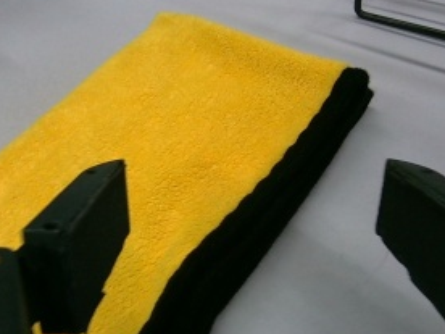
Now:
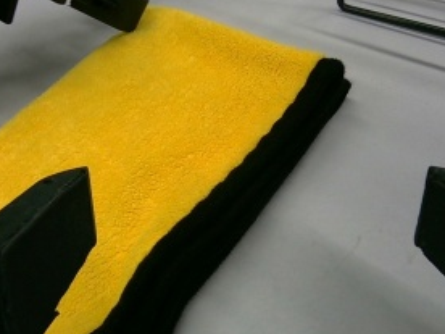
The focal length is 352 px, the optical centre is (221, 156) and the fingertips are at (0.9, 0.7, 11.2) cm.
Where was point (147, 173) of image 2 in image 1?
[171, 184]
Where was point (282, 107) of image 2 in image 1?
[307, 117]
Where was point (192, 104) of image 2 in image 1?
[214, 113]
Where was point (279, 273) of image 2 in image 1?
[308, 286]
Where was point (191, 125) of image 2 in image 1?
[213, 134]
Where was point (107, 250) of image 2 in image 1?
[134, 263]
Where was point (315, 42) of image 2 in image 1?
[332, 50]
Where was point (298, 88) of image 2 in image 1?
[322, 98]
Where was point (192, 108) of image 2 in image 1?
[214, 118]
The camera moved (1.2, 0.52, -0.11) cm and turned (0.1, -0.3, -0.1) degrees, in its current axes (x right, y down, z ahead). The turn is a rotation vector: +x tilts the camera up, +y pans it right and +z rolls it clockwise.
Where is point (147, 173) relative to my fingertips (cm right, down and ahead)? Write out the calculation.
In image 1: (171, 184)
Lens distortion: small
With the camera's turn undone = (171, 184) rotated by (-0.1, 0.3, 0.1) degrees = (173, 185)
Disparity in x = 173 - 147 = 26 px
Pixels from centre = 173 - 221 = -48 px
Depth = (focal length × move right - pixels from centre × move ahead) / disparity = (352 × 1.2 - (-48) × (-0.11)) / 26 = (422.4 - 5.28) / 26 = 417.12 / 26 = 16.0 cm
Right of the camera = (x - centre x) × depth / focal length = (147 - 221) × 16.0 / 352 = -3.4 cm
Down from the camera = (y - centre y) × depth / focal length = (173 - 156) × 16.0 / 352 = 0.8 cm
From the fingertips = (right, down, depth) - fingertips = (-3.4, 0.8, 16.0) - (0.9, 0.7, 11.2) = (-4.3, 0.1, 4.8) cm
Between the fingers? no
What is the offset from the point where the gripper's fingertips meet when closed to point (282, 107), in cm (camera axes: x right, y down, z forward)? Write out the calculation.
In image 1: (307, 117)
Lens distortion: small
With the camera's turn undone = (307, 117) rotated by (-0.1, 0.3, 0.1) degrees = (309, 118)
Disparity in x = 309 - 282 = 27 px
Pixels from centre = 309 - 221 = 88 px
Depth = (focal length × move right - pixels from centre × move ahead) / disparity = (352 × 1.2 - 88 × (-0.11)) / 27 = (422.4 - (-9.68)) / 27 = 432.08 / 27 = 16.0 cm
Right of the camera = (x - centre x) × depth / focal length = (282 - 221) × 16.0 / 352 = 2.8 cm
Down from the camera = (y - centre y) × depth / focal length = (107 - 156) × 16.0 / 352 = -2.2 cm
From the fingertips = (right, down, depth) - fingertips = (2.8, -2.2, 16.0) - (0.9, 0.7, 11.2) = (1.9, -2.9, 4.8) cm
Between the fingers? no
